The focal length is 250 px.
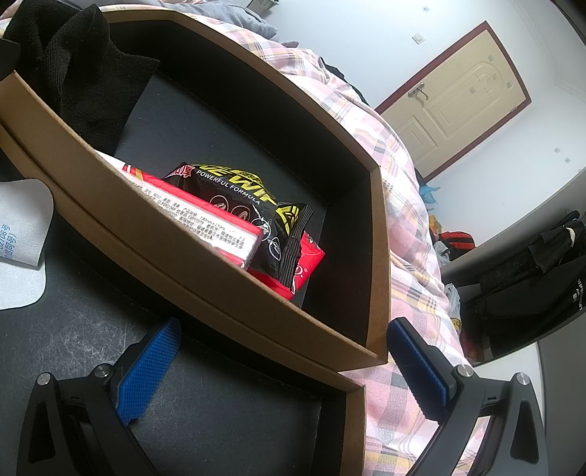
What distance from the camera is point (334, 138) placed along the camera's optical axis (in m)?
0.259

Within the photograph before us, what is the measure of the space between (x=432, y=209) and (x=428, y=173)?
414mm

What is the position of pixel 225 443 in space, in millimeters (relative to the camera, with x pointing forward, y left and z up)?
(109, 41, -128)

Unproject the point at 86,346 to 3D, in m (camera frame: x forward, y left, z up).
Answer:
(0.087, 0.110, -0.057)

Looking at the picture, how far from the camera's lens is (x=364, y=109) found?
378mm

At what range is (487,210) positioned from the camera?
141.3cm

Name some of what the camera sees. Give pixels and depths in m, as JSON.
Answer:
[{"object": "red pack", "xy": [220, 229], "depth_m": 0.108}, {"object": "lid", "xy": [244, 408], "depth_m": 0.129}]

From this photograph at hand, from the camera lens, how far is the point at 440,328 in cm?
18.3

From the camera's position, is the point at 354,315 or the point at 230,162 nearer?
the point at 354,315

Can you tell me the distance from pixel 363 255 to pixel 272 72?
0.694 ft

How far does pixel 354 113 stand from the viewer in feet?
1.136

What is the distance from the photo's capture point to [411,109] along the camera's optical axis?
170.9cm

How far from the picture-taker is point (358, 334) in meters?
0.150

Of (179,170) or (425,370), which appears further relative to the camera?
(179,170)

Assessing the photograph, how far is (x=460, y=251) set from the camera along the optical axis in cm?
132.0

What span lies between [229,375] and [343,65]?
2.108 m

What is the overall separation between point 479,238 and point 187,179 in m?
1.866
